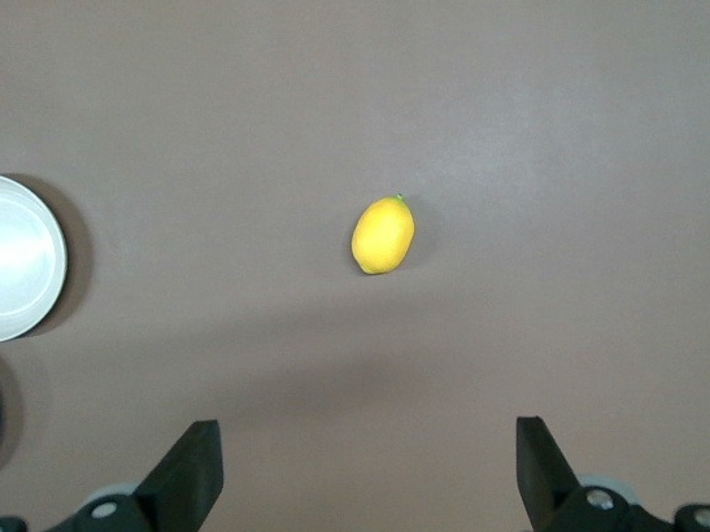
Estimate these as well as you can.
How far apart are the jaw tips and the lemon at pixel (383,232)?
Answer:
Around 370 mm, I'd say.
